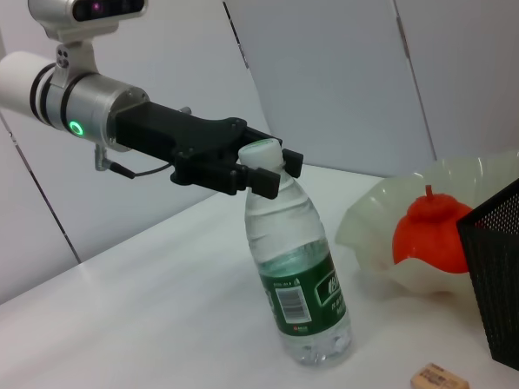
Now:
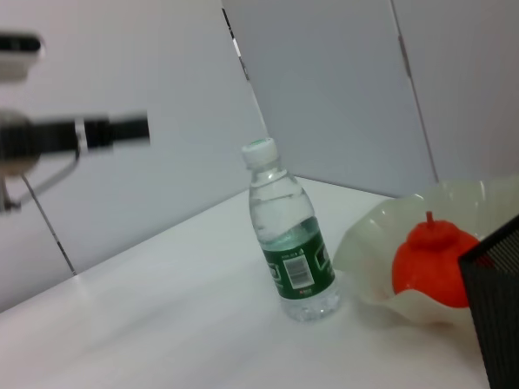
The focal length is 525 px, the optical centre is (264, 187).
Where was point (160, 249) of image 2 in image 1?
[163, 235]
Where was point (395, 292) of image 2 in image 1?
[396, 261]
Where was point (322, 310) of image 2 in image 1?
hidden
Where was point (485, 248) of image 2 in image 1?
[483, 213]
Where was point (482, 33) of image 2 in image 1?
[477, 10]
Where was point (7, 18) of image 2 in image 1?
[8, 8]
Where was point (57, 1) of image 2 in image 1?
out of view
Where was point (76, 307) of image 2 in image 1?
[83, 292]
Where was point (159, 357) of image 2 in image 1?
[166, 334]
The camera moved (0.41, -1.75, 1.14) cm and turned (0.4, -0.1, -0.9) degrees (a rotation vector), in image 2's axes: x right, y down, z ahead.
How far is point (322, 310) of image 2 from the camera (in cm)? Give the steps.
Match in image 1: hidden, so can't triangulate
Depth by eye ~ 50.3 cm
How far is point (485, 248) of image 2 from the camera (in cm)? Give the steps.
Match in image 1: (483, 213)
Lens distortion: small
Corrected for the turn = (483, 213) rotated by (-0.4, 0.1, 0.9) degrees = (484, 220)
Shift in y = 220 - 248 = -28 px
Pixels from centre = 220 - 187 = 33 px
Depth = (focal length * move down - pixels from centre * move ahead) / shift = (525 * (-1.75) - 33 * 1.14) / (-28) = (-918.75 - 37.62) / (-28) = -956.37 / (-28) = 34.2 cm
